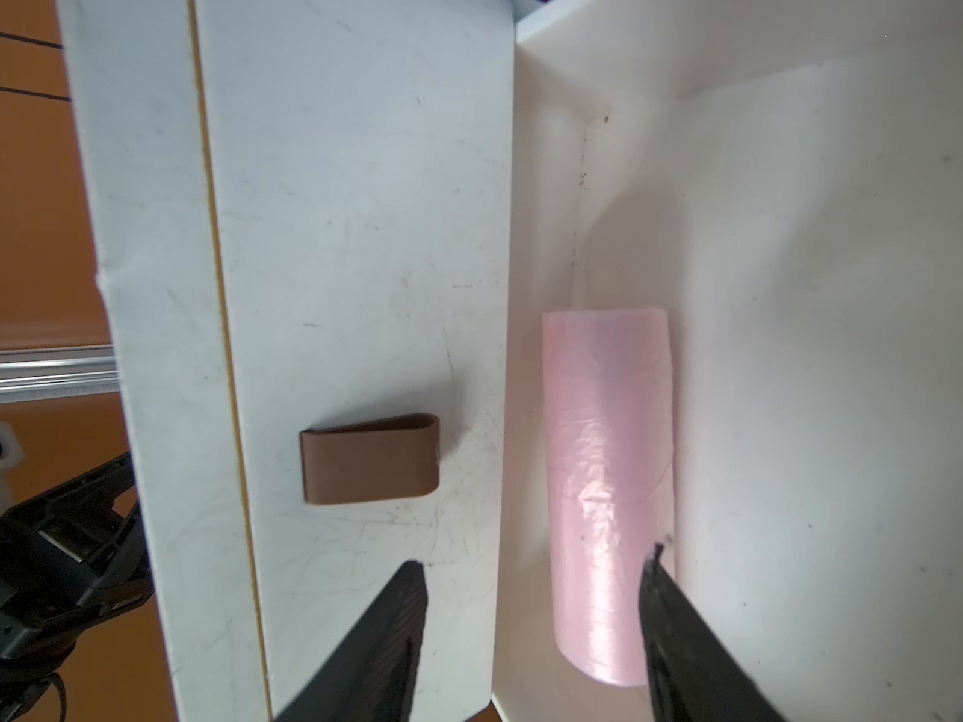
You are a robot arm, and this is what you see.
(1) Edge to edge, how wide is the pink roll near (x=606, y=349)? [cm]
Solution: Around 4.7 centimetres across.
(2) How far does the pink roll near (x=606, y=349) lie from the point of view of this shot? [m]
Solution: Roughly 0.143 metres.
